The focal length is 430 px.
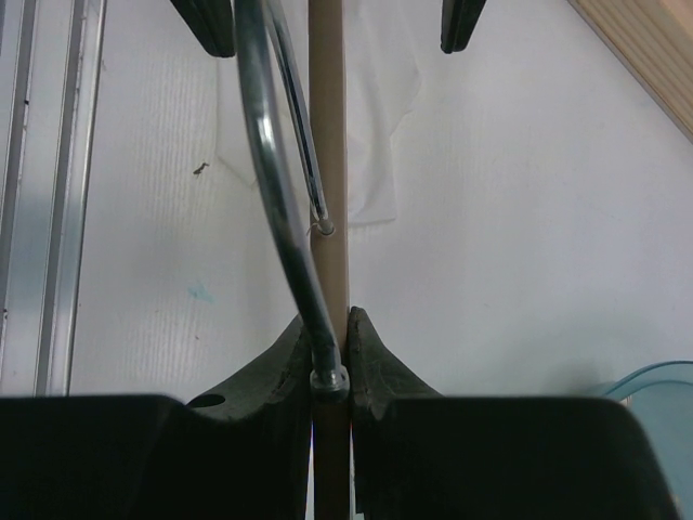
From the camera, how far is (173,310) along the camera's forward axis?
11.38 inches

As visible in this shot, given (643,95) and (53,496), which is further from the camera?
(643,95)

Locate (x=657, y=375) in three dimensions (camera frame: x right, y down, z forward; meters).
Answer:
(0.193, 0.070, 0.264)

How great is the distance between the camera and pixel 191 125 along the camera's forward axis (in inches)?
11.56

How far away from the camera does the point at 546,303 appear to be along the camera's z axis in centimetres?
33.3

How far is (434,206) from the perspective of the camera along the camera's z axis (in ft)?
1.05

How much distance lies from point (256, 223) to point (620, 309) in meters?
0.30

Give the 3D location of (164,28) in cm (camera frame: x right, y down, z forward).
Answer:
(-12.7, -16.2, 29.2)

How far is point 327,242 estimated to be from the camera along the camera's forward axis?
11.8cm

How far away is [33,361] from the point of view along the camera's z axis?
275 millimetres

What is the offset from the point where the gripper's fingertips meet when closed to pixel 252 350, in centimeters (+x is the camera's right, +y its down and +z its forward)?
(-6.1, 4.1, 14.8)

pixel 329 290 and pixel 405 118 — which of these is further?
pixel 405 118

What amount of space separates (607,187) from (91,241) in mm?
389

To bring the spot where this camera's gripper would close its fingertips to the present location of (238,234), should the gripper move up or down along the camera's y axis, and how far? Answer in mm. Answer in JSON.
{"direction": "up", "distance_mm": 39}

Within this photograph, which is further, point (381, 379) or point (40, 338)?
point (40, 338)

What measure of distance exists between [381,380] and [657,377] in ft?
0.87

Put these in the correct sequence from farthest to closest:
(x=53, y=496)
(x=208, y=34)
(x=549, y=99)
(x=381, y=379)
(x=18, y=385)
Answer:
1. (x=549, y=99)
2. (x=18, y=385)
3. (x=208, y=34)
4. (x=381, y=379)
5. (x=53, y=496)

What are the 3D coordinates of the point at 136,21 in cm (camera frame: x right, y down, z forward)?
(-14.5, -16.5, 28.9)

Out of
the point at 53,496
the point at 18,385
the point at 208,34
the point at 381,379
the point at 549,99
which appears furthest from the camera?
the point at 549,99

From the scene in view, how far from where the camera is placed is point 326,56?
12.1 cm

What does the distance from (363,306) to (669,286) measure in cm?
25.9

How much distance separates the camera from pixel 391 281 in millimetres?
314

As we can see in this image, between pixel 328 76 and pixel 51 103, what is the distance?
0.26 meters

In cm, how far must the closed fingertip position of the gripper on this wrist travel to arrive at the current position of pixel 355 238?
16.5

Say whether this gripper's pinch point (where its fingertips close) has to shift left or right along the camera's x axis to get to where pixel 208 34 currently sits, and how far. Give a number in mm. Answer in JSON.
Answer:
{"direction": "left", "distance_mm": 33}

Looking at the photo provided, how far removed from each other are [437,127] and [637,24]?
16.8 cm

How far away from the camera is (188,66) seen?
294mm
